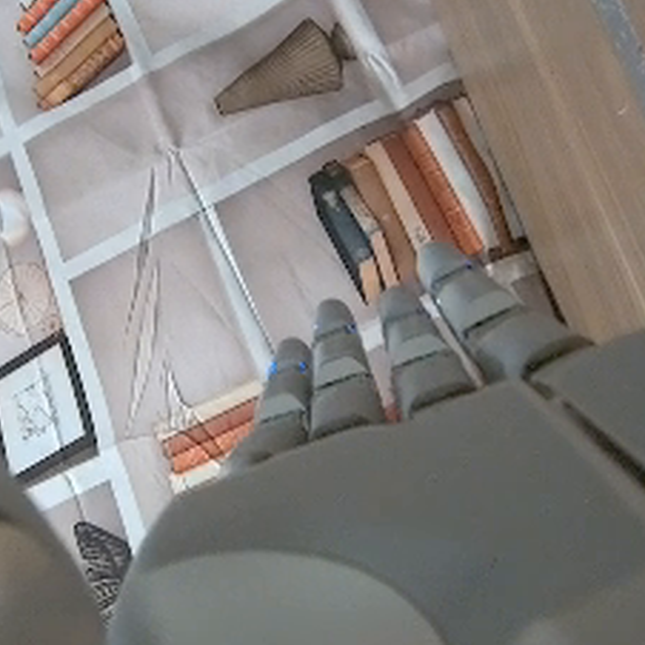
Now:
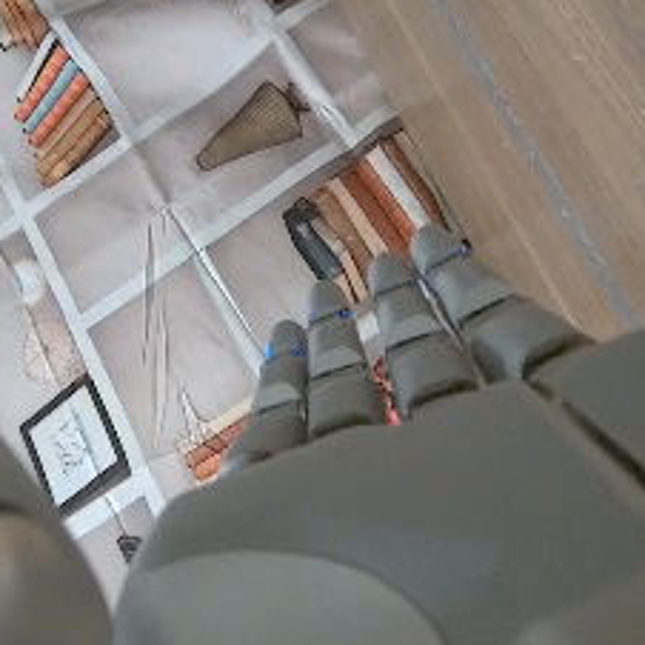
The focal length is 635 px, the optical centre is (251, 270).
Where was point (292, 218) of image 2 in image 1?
[319, 184]
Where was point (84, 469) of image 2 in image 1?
[46, 439]
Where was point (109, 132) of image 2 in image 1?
[120, 57]
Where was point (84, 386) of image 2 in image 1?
[57, 345]
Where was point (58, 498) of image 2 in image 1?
[14, 467]
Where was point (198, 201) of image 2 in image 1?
[212, 149]
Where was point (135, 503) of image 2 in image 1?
[99, 487]
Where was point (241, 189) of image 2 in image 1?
[263, 142]
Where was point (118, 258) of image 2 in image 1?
[113, 203]
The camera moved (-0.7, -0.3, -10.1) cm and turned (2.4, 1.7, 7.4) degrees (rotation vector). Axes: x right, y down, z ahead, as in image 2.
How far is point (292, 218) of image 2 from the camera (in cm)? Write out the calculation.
In image 1: (319, 184)
Lens distortion: small, but non-square pixels can throw off triangulation
Depth by eye: about 67.2 cm
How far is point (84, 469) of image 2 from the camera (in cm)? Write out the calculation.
In image 1: (46, 439)
Lens distortion: small, but non-square pixels can throw off triangulation
Depth by eye: about 66.8 cm
